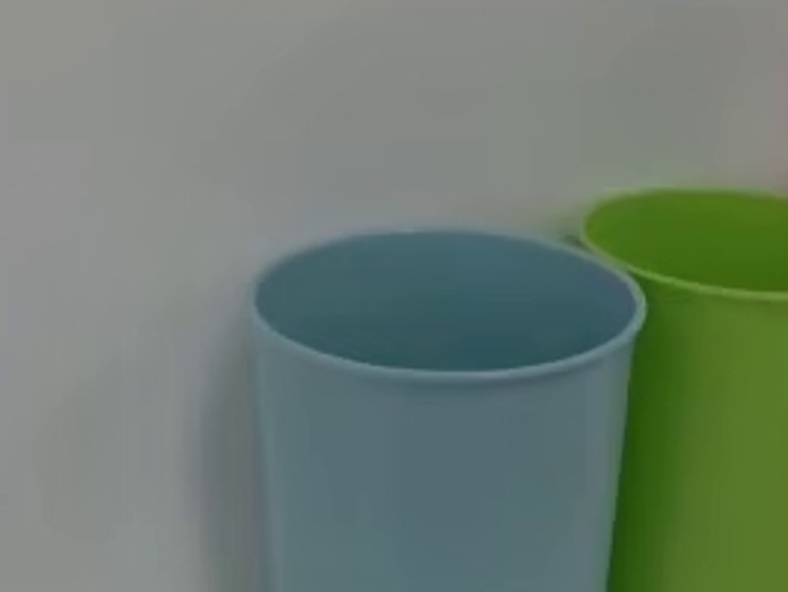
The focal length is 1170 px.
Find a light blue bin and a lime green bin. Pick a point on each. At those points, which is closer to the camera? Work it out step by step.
Light blue bin: at (441, 465), depth ≈ 43.3 cm
Lime green bin: at (756, 373), depth ≈ 52.1 cm
Depths: 43.3 < 52.1
Closer to the camera: light blue bin
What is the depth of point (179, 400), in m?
0.535
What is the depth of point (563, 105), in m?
0.590
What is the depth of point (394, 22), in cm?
52.6
